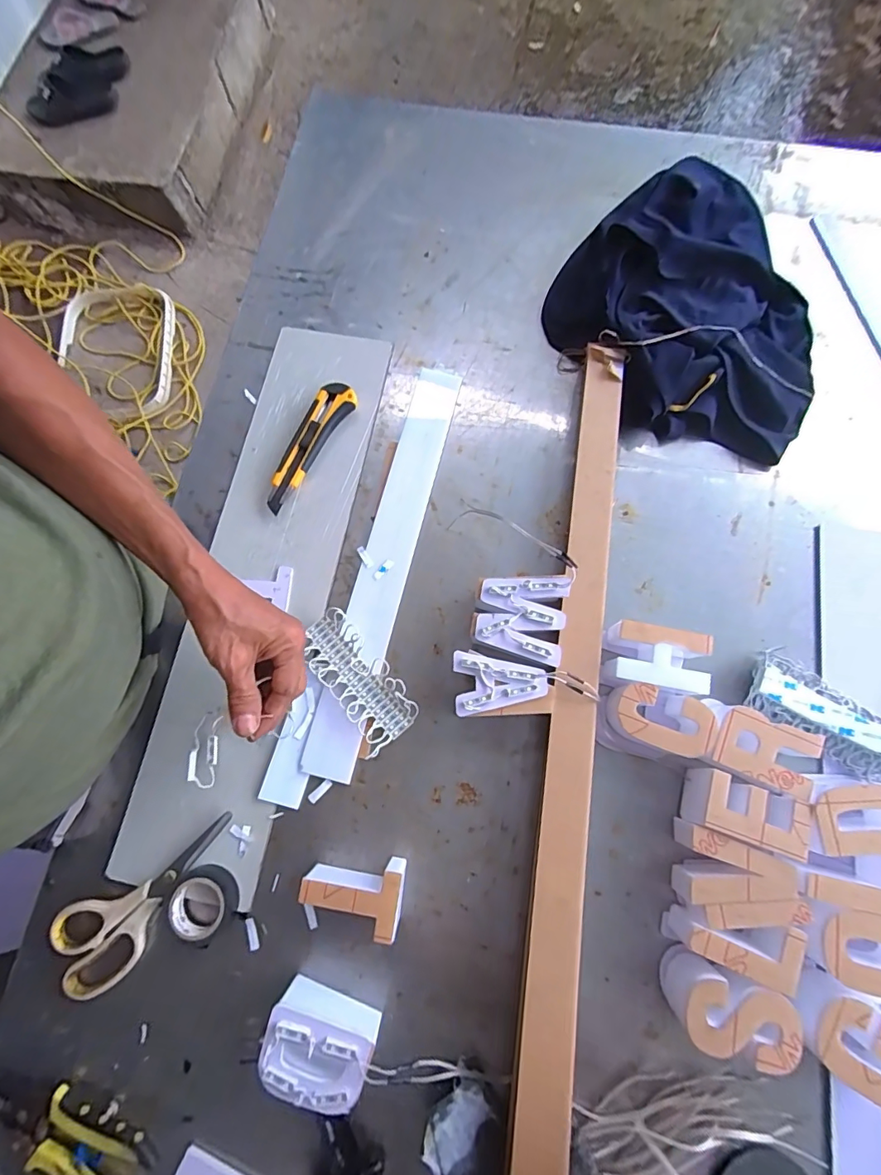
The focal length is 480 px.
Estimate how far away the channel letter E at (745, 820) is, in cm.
42.3
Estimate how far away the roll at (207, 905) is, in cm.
43.0
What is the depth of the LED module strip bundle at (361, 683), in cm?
47.4
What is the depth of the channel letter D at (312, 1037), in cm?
39.2
